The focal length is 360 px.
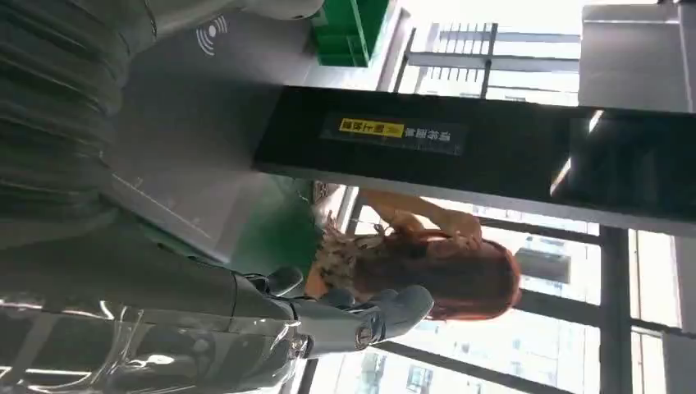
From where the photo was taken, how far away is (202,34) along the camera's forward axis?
0.391 meters

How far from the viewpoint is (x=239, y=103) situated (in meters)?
0.482

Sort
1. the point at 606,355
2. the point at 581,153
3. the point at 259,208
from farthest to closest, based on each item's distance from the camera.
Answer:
the point at 606,355 → the point at 259,208 → the point at 581,153

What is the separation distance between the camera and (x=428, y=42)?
4059mm

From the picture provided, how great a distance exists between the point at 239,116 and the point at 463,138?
11.99 inches

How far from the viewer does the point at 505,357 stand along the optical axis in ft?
8.372

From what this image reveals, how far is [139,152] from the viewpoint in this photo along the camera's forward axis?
0.341 m

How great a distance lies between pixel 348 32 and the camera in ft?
2.168

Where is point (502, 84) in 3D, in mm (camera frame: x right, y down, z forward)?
(1562, -1162, 3580)

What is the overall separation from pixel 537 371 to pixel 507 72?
9.037 ft

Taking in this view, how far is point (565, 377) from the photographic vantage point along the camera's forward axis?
239.5cm

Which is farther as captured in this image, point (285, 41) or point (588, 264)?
point (588, 264)

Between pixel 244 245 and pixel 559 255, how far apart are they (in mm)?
2845

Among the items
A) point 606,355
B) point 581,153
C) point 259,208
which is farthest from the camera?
point 606,355

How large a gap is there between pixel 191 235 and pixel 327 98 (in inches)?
11.18

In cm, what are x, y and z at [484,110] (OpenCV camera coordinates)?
(18.4, -12.1, 47.9)

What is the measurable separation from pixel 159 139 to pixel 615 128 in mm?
523

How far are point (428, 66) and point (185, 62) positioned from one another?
3.897 m

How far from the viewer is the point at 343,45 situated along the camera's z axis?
693 millimetres

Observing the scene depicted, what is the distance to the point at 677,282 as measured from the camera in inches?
99.11

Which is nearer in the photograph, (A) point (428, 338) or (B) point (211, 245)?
(B) point (211, 245)

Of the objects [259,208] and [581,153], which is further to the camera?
[259,208]

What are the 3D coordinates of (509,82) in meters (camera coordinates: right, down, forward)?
(1.621, -1.182, 3.562)
